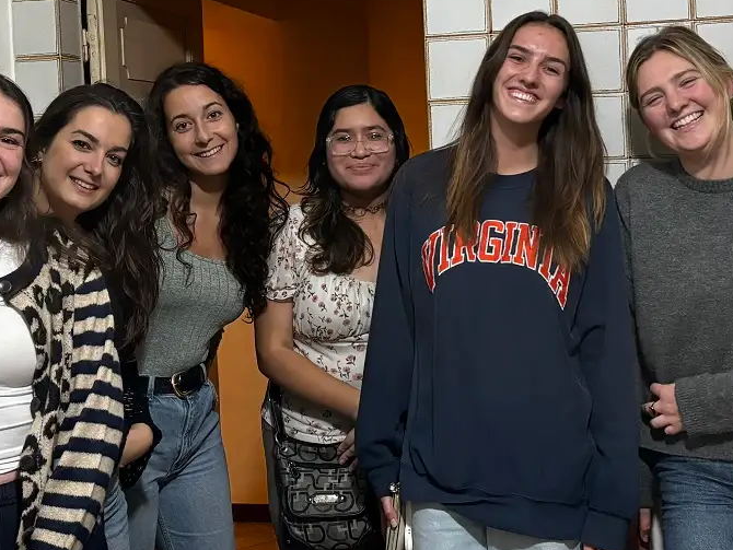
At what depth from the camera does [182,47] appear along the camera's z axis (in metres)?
3.30

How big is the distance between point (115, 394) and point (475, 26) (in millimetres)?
1139

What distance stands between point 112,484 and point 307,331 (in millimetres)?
547

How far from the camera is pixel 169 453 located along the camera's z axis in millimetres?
2252

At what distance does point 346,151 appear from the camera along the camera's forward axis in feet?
7.47

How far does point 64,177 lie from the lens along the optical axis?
1.98 metres

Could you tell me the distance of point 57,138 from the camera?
1989 mm

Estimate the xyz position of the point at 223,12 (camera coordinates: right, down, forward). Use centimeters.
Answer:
(-59, -108, 459)

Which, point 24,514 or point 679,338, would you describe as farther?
point 679,338

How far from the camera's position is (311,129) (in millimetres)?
4724

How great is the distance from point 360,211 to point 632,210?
55cm

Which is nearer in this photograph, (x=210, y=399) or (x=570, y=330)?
(x=570, y=330)

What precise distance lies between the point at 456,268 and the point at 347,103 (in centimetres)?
48

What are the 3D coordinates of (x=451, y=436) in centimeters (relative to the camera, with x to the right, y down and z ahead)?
(14, 27, 200)

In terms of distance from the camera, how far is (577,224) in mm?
2000

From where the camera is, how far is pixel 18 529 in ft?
5.88

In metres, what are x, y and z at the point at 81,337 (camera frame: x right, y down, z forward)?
(-0.45, 0.10, 1.82)

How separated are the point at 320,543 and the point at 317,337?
0.40 m

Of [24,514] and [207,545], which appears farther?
[207,545]

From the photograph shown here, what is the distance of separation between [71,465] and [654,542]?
1302 millimetres

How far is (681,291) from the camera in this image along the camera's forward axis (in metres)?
2.10
